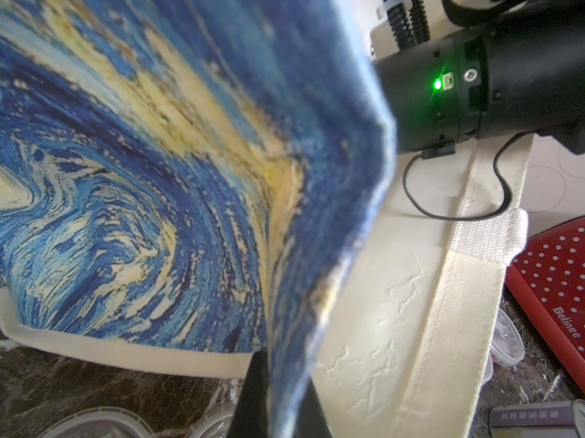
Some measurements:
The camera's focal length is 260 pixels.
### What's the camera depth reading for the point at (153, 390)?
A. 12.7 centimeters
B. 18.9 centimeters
B. 18.9 centimeters

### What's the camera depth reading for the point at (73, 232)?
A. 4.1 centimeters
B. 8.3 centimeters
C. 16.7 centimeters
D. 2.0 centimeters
C. 16.7 centimeters

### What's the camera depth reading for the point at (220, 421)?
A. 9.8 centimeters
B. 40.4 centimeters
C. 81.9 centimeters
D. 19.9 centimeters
D. 19.9 centimeters

